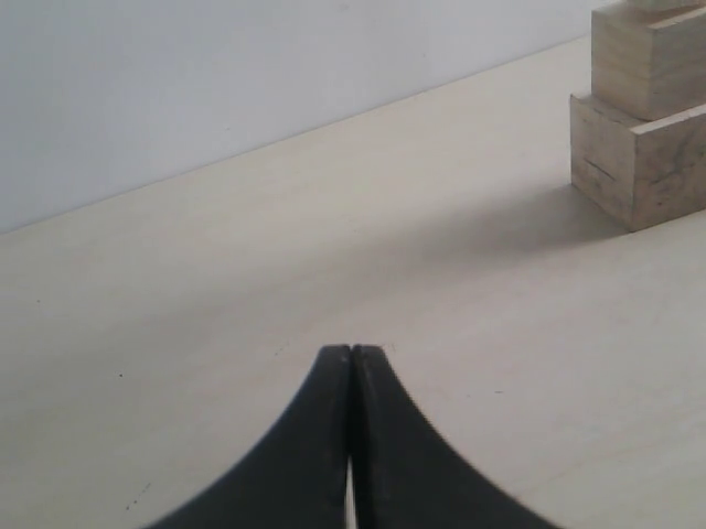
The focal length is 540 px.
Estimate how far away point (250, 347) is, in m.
0.388
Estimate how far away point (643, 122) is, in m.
0.353
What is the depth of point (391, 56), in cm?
64.1
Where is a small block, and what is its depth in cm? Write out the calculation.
Location: (638, 168)
Opposite edges: (638, 119), (638, 229)
Size in the image = 229 - 119 = 110 px
True size ≈ 7.8 cm
Distance = focal length × true size / size in the image = 540 × 7.8 / 110 = 38.3 cm
